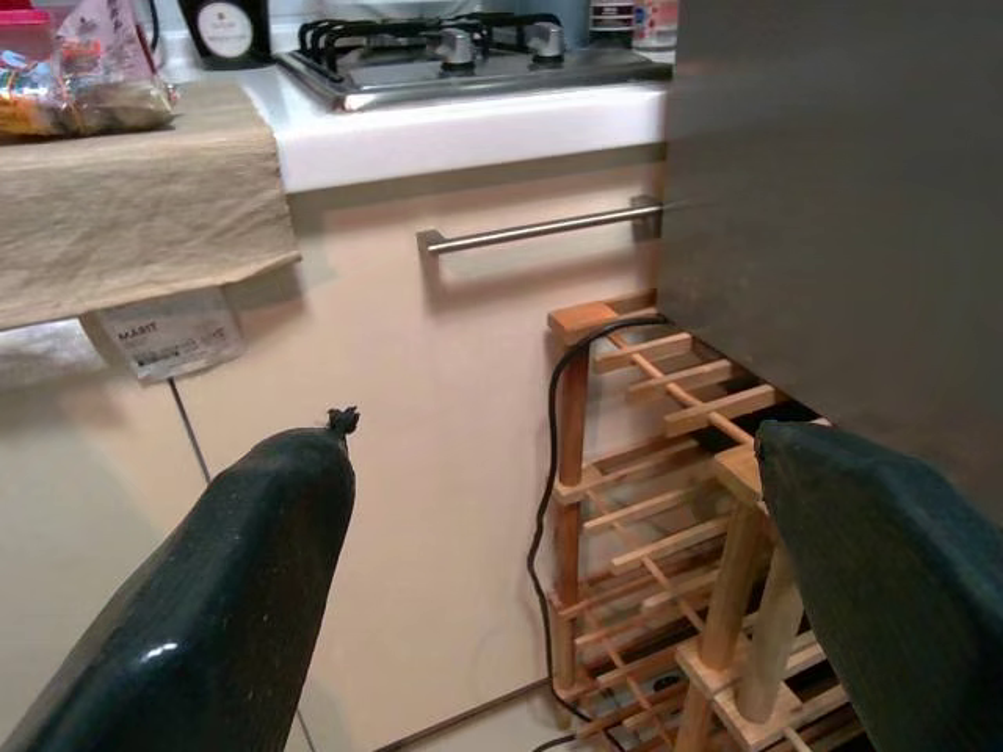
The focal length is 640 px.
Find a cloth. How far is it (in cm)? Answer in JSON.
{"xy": [113, 220], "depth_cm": 34.7}
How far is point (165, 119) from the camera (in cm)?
37.7
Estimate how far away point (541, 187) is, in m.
0.460
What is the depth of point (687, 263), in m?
0.469
